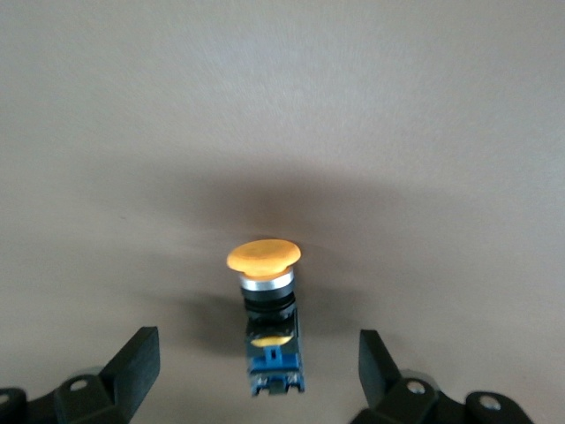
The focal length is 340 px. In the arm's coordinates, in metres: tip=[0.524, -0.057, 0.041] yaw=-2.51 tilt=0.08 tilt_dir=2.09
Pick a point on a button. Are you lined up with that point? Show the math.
Button: pixel (265, 300)
Going straight down, the gripper lands at: (263, 322)
Offset right in the picture ≈ 0.001 m
Offset up in the picture ≈ 0.012 m
Picture right, in the arm's axes = (cos(yaw), sin(yaw)) = (cos(-2.51), sin(-2.51)) = (-0.807, -0.590)
Picture up, in the arm's axes = (-sin(yaw), cos(yaw)) = (0.590, -0.807)
Move = offset right * picture right + offset up * picture up = 0.001 * (-0.807, -0.590) + 0.012 * (0.590, -0.807) = (0.006, -0.010) m
New position = tip + move = (0.524, -0.057) + (0.006, -0.010) = (0.530, -0.067) m
Distance to move = sqrt(0.006^2 + (-0.010)^2) = 0.012 m
Lined up (within 0.02 m)? 0.012 < 0.02, so yes
